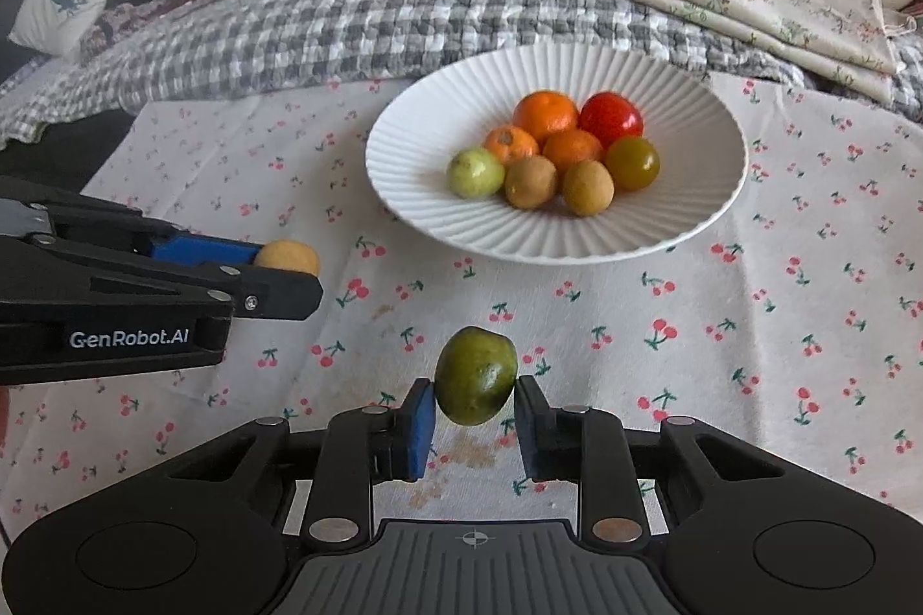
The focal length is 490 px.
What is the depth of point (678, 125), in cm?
27.2
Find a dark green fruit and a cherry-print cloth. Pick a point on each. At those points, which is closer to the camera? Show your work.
Dark green fruit: at (476, 376), depth ≈ 13.3 cm
Cherry-print cloth: at (800, 317), depth ≈ 20.2 cm
Compare the depths: 13.3 < 20.2
Answer: dark green fruit
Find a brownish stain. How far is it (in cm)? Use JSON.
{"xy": [470, 457], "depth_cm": 18.6}
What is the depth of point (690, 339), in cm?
20.7
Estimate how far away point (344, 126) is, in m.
0.361
